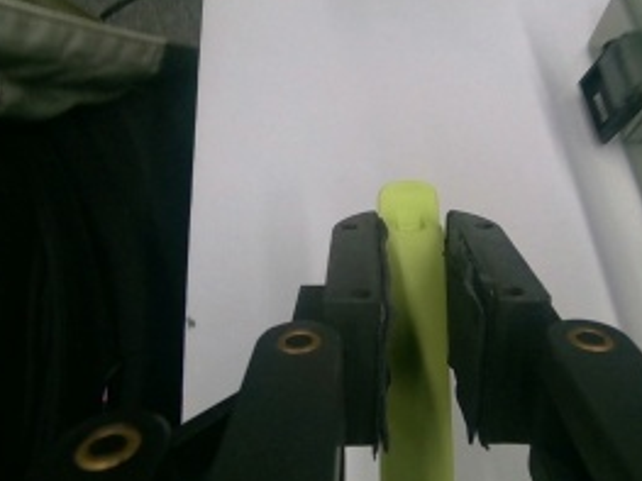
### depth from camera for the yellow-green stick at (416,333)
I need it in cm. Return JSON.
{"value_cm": 8.8}

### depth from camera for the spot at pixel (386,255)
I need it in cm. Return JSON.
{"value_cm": 9.2}

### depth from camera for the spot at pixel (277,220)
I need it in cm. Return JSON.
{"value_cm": 17.8}

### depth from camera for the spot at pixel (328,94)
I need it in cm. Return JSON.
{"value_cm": 19.8}

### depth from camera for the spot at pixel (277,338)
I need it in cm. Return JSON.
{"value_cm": 7.0}

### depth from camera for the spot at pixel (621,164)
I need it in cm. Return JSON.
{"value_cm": 18.1}

